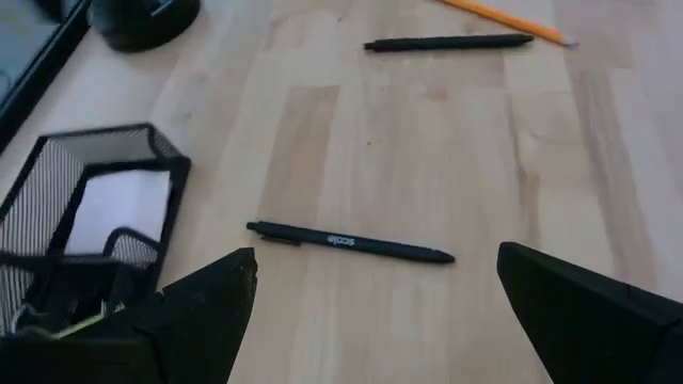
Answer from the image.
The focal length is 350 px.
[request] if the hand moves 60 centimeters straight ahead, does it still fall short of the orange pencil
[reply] no
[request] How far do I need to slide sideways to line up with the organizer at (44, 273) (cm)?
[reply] left: 21.1
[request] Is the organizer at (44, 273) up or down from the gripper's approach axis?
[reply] down
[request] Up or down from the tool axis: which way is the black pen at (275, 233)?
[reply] down
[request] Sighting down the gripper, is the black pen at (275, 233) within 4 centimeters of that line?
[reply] no
